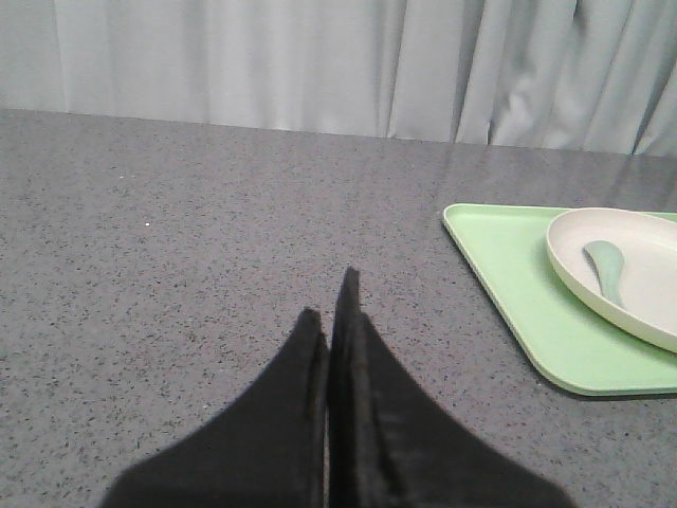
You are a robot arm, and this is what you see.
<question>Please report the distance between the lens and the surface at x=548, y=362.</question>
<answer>About 38.8 centimeters from the camera.</answer>
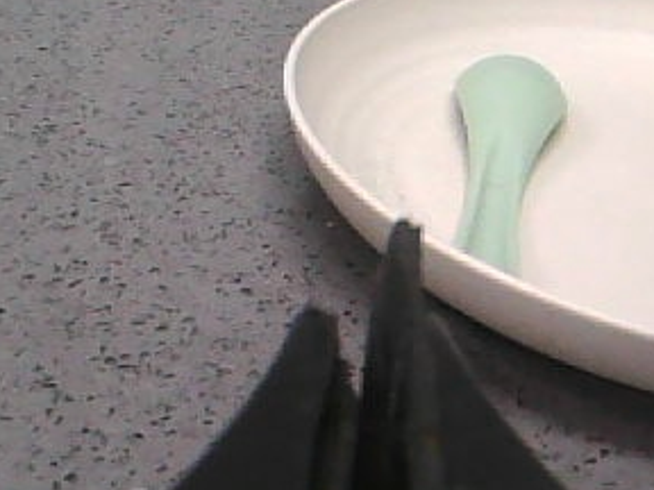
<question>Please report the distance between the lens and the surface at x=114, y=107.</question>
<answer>About 33.6 centimeters from the camera.</answer>
